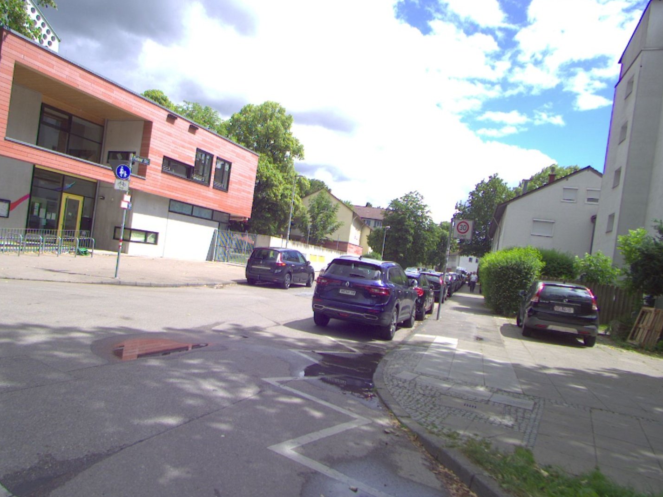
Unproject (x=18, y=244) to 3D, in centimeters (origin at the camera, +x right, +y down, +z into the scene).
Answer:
(-1418, -20, 1970)

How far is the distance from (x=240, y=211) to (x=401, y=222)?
41.5 m

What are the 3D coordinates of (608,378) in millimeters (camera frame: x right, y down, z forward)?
(4991, 2274, 8754)

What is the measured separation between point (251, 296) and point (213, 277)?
470cm

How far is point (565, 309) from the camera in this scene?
1290 cm

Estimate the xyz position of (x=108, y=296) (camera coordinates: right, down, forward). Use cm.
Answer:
(-522, 108, 1030)

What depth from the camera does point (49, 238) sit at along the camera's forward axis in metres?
18.5

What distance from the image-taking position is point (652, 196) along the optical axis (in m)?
27.7

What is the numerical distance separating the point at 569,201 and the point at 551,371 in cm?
3367

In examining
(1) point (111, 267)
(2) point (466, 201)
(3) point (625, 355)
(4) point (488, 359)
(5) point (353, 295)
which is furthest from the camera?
(2) point (466, 201)

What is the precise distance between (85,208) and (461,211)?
60.8 m

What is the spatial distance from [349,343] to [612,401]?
4.31 m

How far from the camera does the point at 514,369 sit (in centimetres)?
838

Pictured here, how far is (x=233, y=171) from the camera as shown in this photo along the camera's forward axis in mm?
29831

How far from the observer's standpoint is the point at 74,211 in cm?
2478

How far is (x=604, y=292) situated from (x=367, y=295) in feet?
44.8

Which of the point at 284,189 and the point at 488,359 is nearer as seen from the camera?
the point at 488,359

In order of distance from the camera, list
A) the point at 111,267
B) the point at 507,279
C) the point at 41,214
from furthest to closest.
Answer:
the point at 41,214, the point at 507,279, the point at 111,267

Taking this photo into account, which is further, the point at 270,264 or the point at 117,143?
the point at 117,143

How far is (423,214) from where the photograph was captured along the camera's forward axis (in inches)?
2761

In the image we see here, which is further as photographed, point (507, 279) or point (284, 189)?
point (284, 189)

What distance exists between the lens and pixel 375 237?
241 feet

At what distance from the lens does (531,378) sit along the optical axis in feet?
25.5
